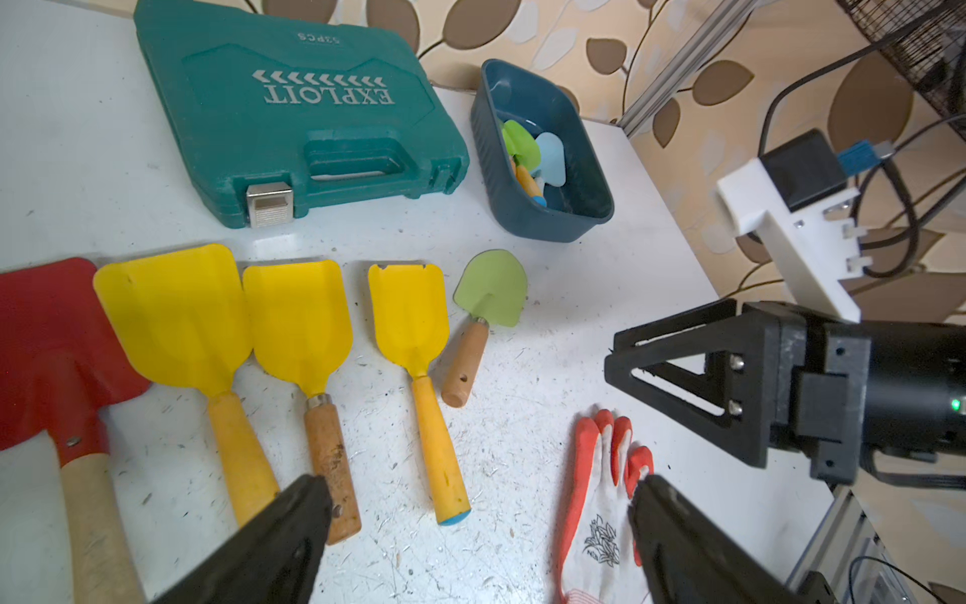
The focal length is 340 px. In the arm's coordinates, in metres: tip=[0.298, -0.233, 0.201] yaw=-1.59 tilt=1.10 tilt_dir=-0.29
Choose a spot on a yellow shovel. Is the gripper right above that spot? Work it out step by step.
Yellow shovel: pixel (293, 294)
Spot straight below the gripper: (358, 513)
Gap right in the picture ≈ -0.078 m
Gap up in the picture ≈ 0.138 m
Picture right, in the arm's axes = (cos(yaw), sin(yaw)) = (cos(-1.59), sin(-1.59)) = (-0.019, -1.000)
Picture up, in the arm's axes = (-sin(yaw), cos(yaw)) = (1.000, -0.019)
Move = gap right * picture right + gap up * picture up = -0.078 * (-0.019, -1.000) + 0.138 * (1.000, -0.019) = (0.139, 0.075) m
Goal = tip + move = (0.298, -0.233) + (0.139, 0.075) = (0.437, -0.158) m
Distance to move = sqrt(0.139^2 + 0.075^2) = 0.158 m
Lined up (within 0.02 m)? 0.158 >= 0.02, so no
